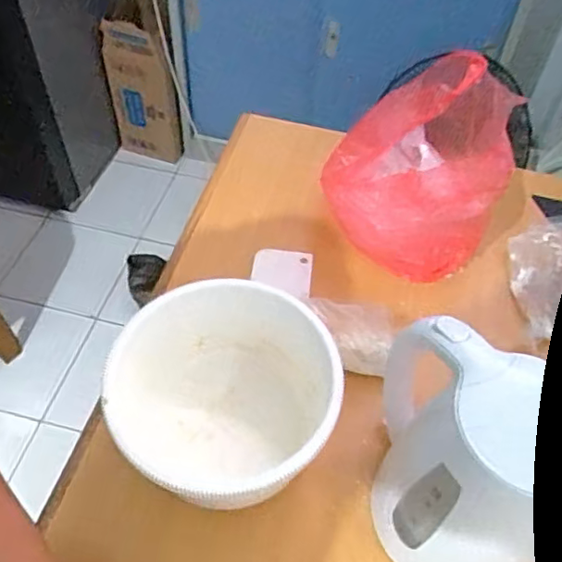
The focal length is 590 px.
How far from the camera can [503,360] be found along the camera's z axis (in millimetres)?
442

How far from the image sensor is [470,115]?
805mm

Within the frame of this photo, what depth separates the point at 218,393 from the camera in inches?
24.69

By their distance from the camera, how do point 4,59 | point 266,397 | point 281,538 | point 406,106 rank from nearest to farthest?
point 281,538
point 266,397
point 406,106
point 4,59

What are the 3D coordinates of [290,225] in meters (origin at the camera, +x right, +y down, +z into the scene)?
(0.012, -0.074, 0.785)

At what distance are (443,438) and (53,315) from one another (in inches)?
54.91

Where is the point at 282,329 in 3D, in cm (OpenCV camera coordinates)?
(0.2, 4.9, 59.3)

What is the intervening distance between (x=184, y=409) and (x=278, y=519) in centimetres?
14.5

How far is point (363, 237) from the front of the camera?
0.723m

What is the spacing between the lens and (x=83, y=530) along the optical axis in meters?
0.551

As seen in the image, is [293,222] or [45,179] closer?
[293,222]

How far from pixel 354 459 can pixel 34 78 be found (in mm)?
1434

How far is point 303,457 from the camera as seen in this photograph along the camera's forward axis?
18.97 inches

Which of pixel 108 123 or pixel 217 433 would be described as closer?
pixel 217 433

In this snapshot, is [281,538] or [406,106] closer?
[281,538]

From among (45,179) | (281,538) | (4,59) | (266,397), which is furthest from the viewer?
(45,179)

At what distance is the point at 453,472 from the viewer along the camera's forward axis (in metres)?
0.418

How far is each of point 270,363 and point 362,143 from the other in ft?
1.061

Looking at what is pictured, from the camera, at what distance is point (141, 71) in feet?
6.088

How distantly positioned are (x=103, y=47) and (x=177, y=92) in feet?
0.888

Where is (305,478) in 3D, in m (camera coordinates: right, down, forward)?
(0.024, 0.198, 0.590)

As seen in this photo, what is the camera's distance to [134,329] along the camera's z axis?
0.565 m

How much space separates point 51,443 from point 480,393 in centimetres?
121.8
